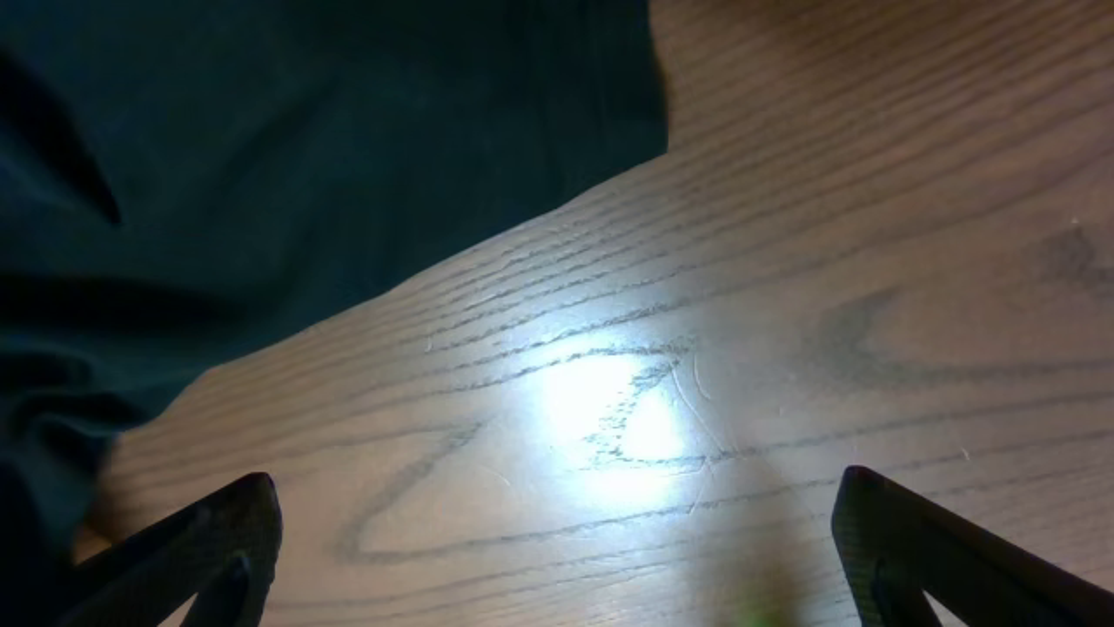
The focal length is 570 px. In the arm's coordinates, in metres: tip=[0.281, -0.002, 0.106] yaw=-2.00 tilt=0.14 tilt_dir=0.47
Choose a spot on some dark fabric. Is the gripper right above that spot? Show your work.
Dark fabric: pixel (265, 150)
Spot straight below the gripper: (589, 295)
Error right in the picture ≈ -0.115 m
Error up in the picture ≈ 0.051 m
Picture right, in the arm's axes = (cos(yaw), sin(yaw)) = (cos(-2.00), sin(-2.00)) = (-0.416, -0.909)
Picture up, in the arm's axes = (-sin(yaw), cos(yaw)) = (0.909, -0.416)
Move = error right × picture right + error up × picture up = -0.115 × (-0.416, -0.909) + 0.051 × (0.909, -0.416) = (0.094, 0.083) m
Goal = tip + move = (0.281, -0.002) + (0.094, 0.083) = (0.375, 0.081) m
Distance to move = √(0.094² + 0.083²) = 0.125 m
Lined up (within 0.02 m)? 0.125 ≥ 0.02, so no
